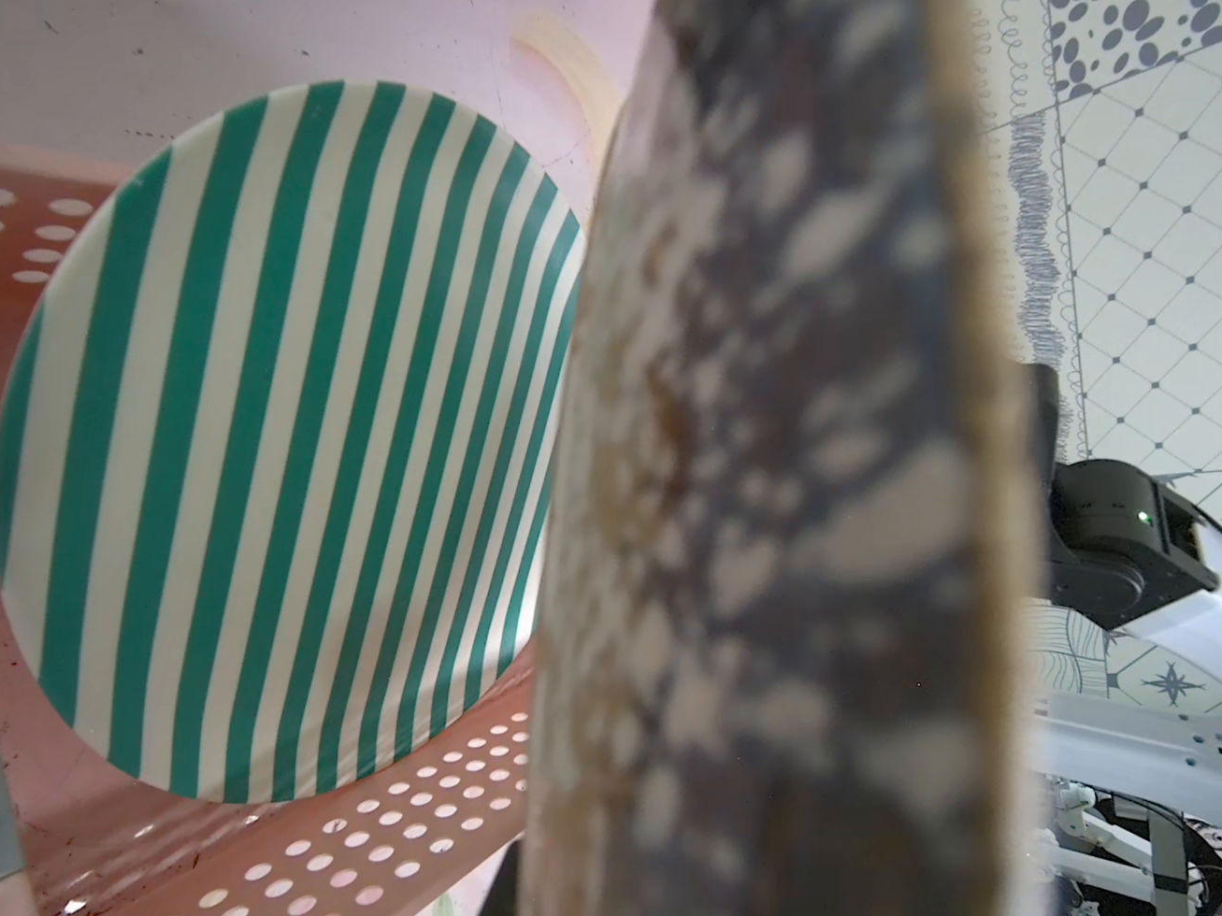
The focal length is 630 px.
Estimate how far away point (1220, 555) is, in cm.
35.5
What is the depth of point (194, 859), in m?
0.222
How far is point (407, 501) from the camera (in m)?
0.248
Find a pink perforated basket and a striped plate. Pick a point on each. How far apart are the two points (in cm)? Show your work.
Pink perforated basket: at (176, 914), depth ≈ 20.1 cm
Striped plate: at (276, 420), depth ≈ 19.6 cm
Difference across the image ≈ 15.1 cm
Depth difference = 20.1 − 19.6 = 0.5 cm
Total distance = √(difference across the image² + depth difference²) = √(15.1² + 0.5²) = 15.1 cm
